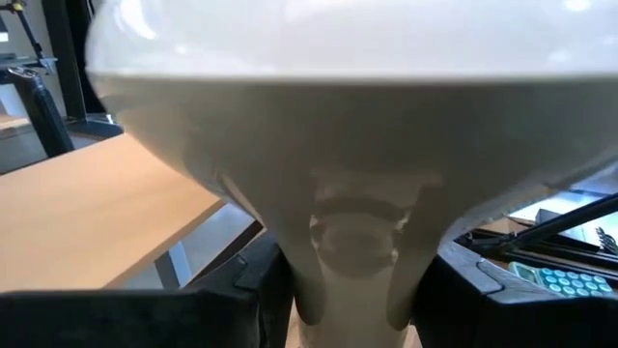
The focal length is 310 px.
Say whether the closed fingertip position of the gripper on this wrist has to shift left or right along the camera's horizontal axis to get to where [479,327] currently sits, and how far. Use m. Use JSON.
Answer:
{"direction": "right", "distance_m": 0.020}

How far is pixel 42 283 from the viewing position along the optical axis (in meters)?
0.526

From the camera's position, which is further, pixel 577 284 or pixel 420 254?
pixel 577 284

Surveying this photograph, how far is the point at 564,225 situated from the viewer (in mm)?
593

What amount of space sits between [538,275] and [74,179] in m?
1.150

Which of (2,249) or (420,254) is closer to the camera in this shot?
(420,254)

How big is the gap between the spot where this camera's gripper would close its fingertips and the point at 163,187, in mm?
821

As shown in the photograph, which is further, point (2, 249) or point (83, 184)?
point (83, 184)

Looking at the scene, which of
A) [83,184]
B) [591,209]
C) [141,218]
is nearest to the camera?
[591,209]

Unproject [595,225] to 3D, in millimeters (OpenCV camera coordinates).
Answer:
(667, 114, 727)

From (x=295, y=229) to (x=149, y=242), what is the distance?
2.131ft

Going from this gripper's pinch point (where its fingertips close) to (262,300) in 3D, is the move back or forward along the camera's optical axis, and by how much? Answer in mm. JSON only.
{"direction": "back", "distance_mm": 47}

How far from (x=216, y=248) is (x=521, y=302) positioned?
70.0 cm

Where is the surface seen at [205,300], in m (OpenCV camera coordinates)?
(-0.014, 0.016, 0.040)

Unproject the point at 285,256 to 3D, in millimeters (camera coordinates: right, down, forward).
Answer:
(-7, 20, 79)

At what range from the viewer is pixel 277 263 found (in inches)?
2.92

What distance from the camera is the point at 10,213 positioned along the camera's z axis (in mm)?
722

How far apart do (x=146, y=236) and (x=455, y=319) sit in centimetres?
68.5

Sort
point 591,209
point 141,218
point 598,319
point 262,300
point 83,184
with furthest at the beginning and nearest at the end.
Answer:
point 83,184 → point 141,218 → point 591,209 → point 262,300 → point 598,319

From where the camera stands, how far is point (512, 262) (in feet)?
2.039

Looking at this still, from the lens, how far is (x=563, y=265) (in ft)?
2.006

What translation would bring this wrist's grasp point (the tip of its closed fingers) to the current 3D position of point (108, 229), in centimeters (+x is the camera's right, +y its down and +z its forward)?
(-44.0, 9.2, 54.7)

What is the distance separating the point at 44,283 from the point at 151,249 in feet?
0.548

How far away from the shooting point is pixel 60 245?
2.014 feet

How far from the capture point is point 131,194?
0.792 metres

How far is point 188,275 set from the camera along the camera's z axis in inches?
24.67
